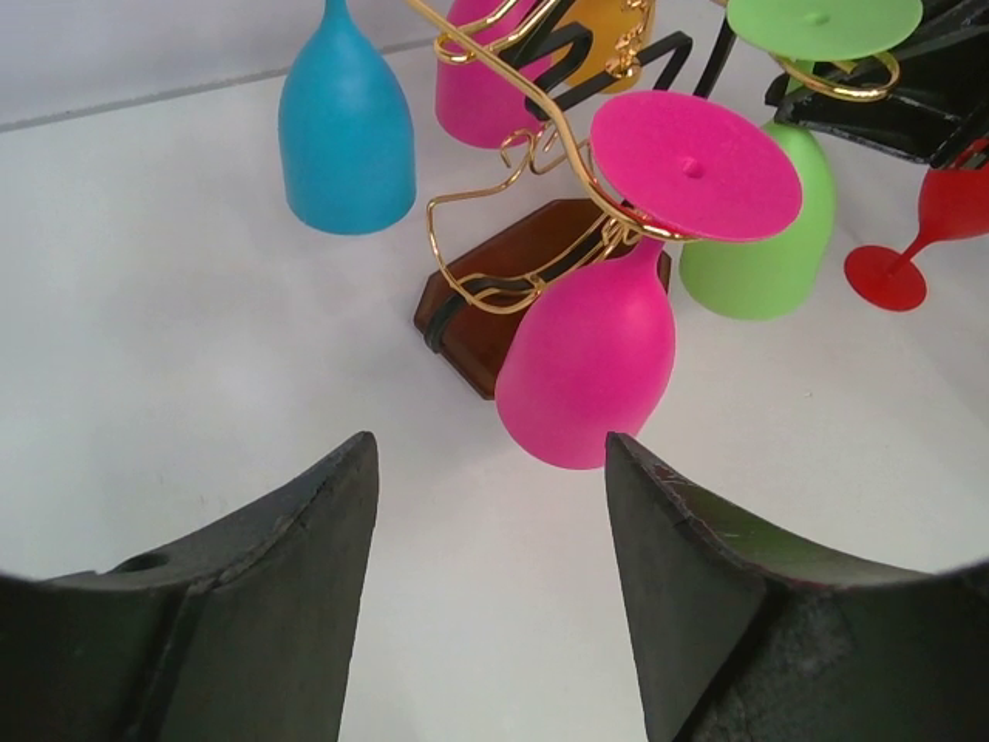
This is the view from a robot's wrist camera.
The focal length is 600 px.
how far the green cup seen at [761, 279] from gripper fingers
Measure in centimetres. No need to be exact. Write numbers in words.
Twenty-five centimetres
